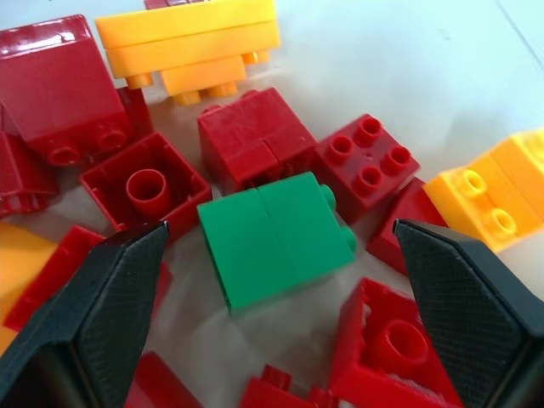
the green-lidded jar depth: not visible
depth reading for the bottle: not in this picture
green block (x, y): 274,237
